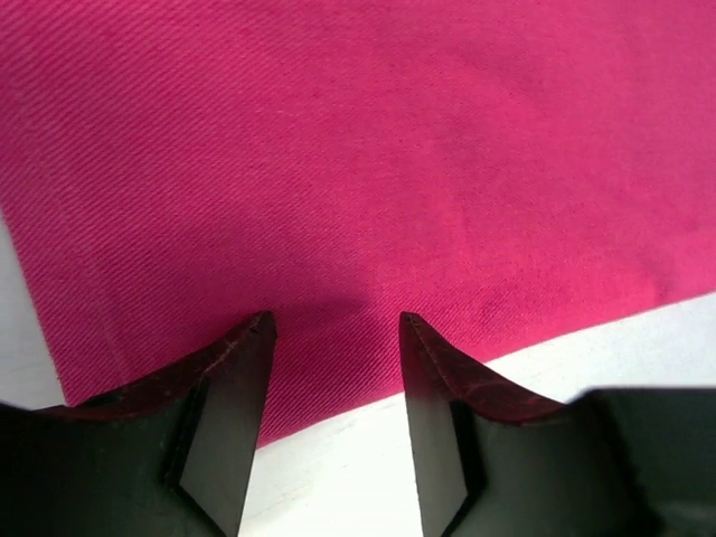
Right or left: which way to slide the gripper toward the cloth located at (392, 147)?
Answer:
Confirmed: right.
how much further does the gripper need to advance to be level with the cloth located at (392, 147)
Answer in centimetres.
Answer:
5.0 centimetres or so.
